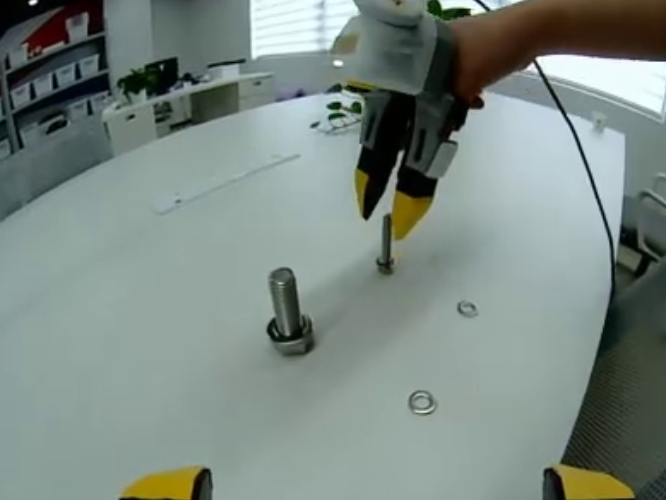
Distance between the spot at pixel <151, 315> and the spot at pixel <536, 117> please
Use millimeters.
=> My estimate is 1490 mm.
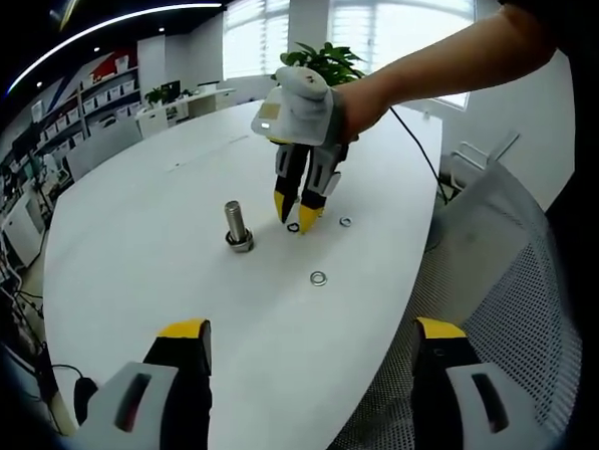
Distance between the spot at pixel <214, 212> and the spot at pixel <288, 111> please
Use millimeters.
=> My estimate is 225 mm.
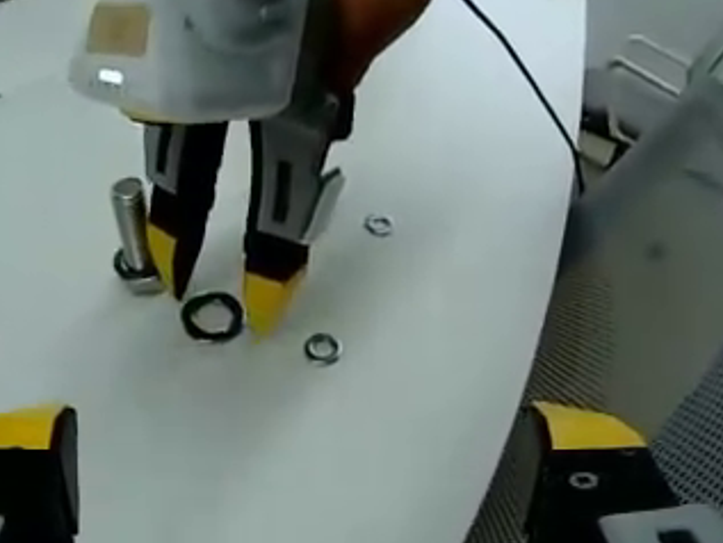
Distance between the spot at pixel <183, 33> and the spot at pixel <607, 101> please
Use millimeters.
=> My estimate is 1566 mm.
